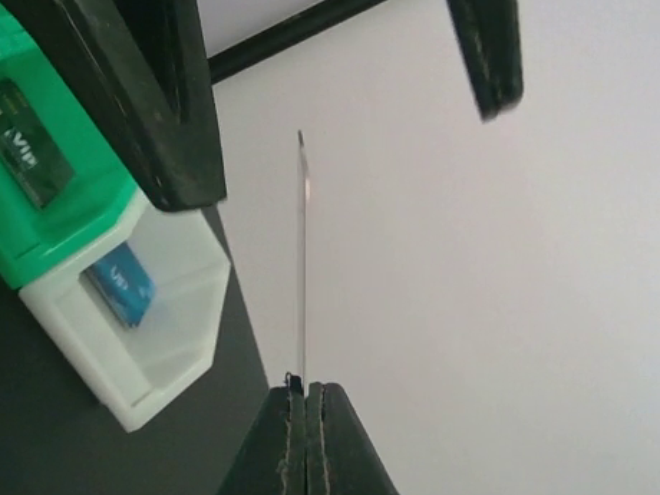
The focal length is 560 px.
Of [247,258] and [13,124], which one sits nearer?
[13,124]

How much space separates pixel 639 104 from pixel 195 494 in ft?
2.156

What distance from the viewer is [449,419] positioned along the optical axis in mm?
672

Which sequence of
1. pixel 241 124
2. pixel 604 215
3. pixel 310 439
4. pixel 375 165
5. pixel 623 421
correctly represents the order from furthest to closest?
pixel 241 124 → pixel 375 165 → pixel 604 215 → pixel 623 421 → pixel 310 439

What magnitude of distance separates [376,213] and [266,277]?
174 millimetres

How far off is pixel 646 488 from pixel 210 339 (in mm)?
492

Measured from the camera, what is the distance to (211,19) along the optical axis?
774mm

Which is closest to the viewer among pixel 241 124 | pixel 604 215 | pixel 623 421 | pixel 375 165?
pixel 623 421

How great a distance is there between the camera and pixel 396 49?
80.4cm

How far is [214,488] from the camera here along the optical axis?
49.1 cm

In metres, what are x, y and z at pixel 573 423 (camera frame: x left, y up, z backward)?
(-0.263, -0.191, -0.639)

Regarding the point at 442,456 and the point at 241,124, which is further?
the point at 241,124

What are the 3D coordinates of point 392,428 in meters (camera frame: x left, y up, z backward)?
(-0.073, -0.215, -0.686)

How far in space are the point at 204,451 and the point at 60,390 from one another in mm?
184

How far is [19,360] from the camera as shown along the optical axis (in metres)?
0.323

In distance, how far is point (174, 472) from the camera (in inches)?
17.27

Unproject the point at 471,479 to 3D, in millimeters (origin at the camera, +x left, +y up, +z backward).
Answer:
(-157, -259, -652)

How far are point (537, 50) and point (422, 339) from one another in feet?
1.336

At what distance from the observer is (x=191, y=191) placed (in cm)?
9.1

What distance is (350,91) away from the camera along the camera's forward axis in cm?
80.8

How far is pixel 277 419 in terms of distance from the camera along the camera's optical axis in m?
0.078

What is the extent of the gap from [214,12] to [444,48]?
32.6 centimetres

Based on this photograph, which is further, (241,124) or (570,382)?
(241,124)
